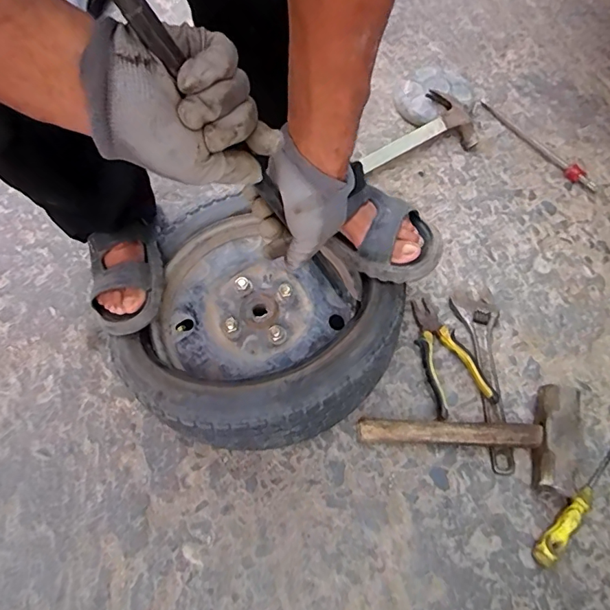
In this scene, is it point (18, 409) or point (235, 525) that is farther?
point (18, 409)

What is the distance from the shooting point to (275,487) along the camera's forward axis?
67.7 cm

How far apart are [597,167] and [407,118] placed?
360mm

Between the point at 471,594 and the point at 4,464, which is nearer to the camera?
the point at 471,594

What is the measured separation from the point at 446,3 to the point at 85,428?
1.143 meters

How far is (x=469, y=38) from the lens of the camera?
3.447 feet

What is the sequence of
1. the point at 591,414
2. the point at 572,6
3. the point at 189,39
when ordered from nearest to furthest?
the point at 189,39 → the point at 591,414 → the point at 572,6

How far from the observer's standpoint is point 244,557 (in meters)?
0.644

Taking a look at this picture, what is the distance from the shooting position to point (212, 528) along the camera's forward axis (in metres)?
0.660

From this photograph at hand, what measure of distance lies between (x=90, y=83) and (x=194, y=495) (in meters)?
0.565

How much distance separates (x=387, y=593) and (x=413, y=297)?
1.380 ft

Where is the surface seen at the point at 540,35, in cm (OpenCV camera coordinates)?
(51.2, -58.7, 105.2)

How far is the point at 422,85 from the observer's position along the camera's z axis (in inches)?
36.79

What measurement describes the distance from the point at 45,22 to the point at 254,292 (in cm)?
50.8

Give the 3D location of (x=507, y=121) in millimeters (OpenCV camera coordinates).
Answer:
(393, -357, 938)

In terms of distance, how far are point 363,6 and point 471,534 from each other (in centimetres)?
62.4

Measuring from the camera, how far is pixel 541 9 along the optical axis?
1088 mm

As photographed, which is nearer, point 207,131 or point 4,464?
point 207,131

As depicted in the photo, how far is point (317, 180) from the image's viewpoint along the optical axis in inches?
15.71

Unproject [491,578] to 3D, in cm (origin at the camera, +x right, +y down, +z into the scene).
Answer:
(23.8, 34.9, 61.8)

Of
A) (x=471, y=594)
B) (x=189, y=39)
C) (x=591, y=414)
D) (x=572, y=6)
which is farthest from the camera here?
(x=572, y=6)

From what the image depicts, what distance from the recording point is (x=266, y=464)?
692 millimetres

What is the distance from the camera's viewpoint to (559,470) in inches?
24.13
